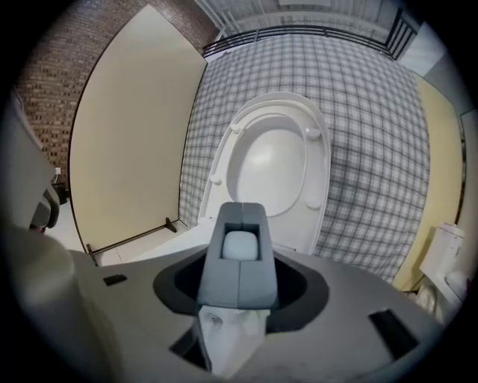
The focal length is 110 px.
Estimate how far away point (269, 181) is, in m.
0.35
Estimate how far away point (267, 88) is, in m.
0.53
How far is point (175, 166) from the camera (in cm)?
96.5
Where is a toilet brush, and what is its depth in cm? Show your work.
Position in the image: (243, 246)
Opposite edges: (222, 245), (258, 245)
Apparent size = 258 − 222 = 36 px
Real size ≈ 2.6 cm
Depth = focal length × real size / apparent size = 110 × 2.6 / 36 = 7.9 cm
